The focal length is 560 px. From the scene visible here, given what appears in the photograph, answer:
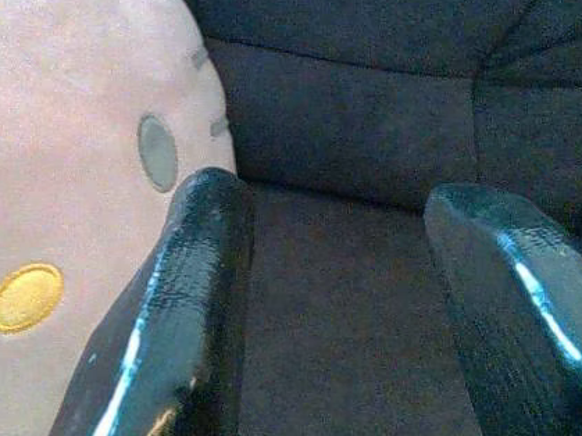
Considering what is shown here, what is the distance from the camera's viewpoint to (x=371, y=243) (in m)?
0.427

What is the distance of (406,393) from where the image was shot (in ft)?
1.126

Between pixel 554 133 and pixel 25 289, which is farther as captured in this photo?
pixel 554 133

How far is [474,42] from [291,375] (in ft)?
0.821

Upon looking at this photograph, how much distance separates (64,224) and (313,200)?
25.4 centimetres

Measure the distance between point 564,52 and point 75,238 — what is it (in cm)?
33.7

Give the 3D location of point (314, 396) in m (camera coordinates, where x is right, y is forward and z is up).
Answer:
(0.013, 0.336, -0.104)

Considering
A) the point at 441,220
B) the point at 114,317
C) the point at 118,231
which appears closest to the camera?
the point at 114,317

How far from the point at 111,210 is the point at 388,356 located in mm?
203

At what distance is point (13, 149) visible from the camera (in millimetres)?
200

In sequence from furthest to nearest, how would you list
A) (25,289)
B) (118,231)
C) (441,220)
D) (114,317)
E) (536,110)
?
(536,110) → (118,231) → (25,289) → (441,220) → (114,317)

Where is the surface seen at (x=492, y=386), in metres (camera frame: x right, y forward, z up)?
(0.026, 0.076, -0.022)

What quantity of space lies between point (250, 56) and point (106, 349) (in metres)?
0.360

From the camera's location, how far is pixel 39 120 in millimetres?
209

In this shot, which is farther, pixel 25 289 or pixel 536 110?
pixel 536 110

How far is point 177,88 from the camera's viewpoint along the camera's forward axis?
0.945 ft

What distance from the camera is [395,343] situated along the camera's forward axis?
1.200 ft

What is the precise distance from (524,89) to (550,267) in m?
0.369

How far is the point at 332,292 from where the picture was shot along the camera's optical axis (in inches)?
15.29

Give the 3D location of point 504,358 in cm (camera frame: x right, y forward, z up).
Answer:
(2.6, 7.2, -1.7)

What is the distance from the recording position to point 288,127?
1.365ft

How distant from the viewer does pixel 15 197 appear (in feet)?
0.658

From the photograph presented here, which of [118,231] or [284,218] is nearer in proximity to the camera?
[118,231]
